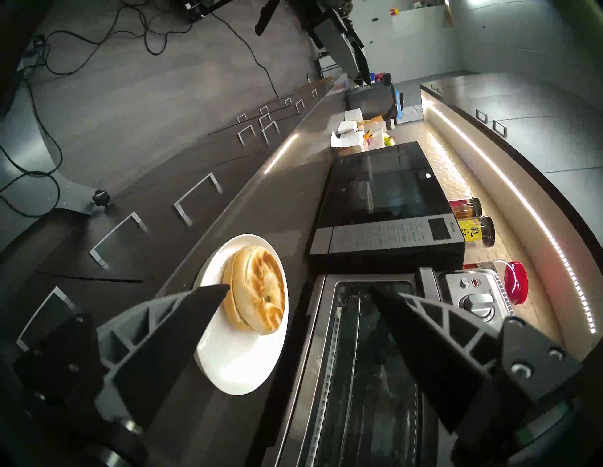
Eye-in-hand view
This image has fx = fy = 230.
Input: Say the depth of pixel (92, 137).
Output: Around 0.790 meters
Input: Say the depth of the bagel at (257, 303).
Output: Around 0.235 meters
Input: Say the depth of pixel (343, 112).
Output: Around 1.304 meters
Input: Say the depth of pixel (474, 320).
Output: Around 0.067 meters
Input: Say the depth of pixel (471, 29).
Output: Around 2.686 meters
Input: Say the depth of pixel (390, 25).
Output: Around 3.761 meters
